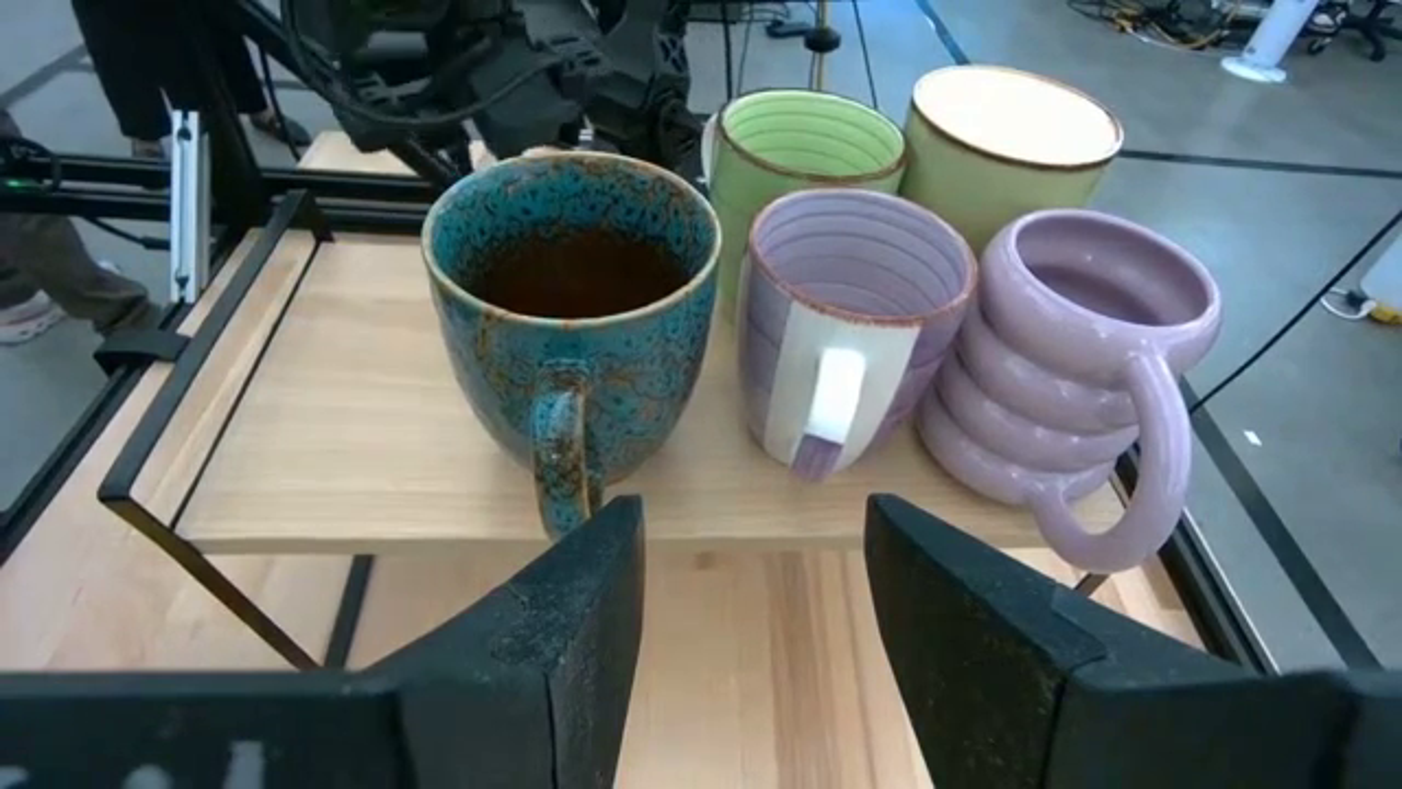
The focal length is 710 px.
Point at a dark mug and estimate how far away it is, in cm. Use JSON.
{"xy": [572, 237], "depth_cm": 27.7}
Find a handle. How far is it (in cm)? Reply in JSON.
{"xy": [566, 470], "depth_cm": 19.6}
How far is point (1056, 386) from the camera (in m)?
0.26
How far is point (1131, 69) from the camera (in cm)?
372.9
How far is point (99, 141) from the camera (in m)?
2.25
